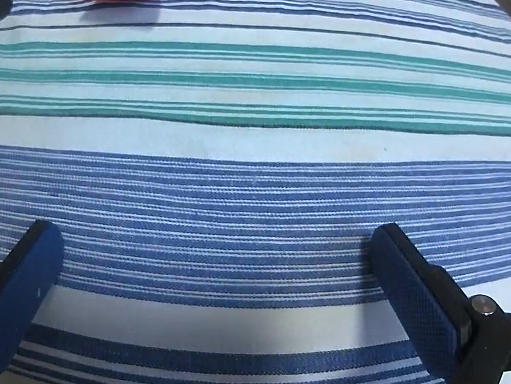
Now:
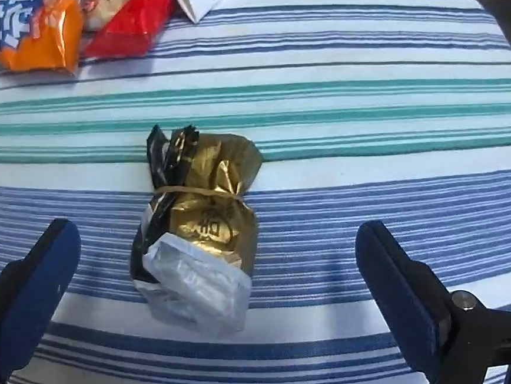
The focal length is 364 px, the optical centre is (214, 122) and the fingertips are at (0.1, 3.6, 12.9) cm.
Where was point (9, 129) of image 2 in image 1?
out of view
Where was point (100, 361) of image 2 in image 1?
[84, 372]
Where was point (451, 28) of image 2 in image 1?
[474, 19]
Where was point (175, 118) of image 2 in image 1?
[183, 72]
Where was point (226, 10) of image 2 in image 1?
out of view
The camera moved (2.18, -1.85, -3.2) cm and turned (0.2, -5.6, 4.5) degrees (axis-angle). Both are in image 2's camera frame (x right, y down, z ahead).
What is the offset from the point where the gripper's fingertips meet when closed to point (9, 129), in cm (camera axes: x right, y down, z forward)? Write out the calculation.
Same point in image 1: out of view, so can't triangulate
Depth ~ 20.4 cm
Right of the camera ~ -13.0 cm
Down from the camera ~ 0.4 cm
Offset = (right, down, depth) - fingertips = (-13.0, 0.4, 20.4) - (0.1, 3.6, 12.9) = (-13.1, -3.2, 7.5) cm
Between the fingers? no
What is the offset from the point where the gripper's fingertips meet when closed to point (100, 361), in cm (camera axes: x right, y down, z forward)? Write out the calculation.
Same point in image 1: (84, 372)
Lens distortion: too large to triangulate
Depth ~ 12.1 cm
Right of the camera ~ -4.7 cm
Down from the camera ~ 9.8 cm
Offset = (right, down, depth) - fingertips = (-4.7, 9.8, 12.1) - (0.1, 3.6, 12.9) = (-4.8, 6.2, -0.8) cm
Between the fingers? no
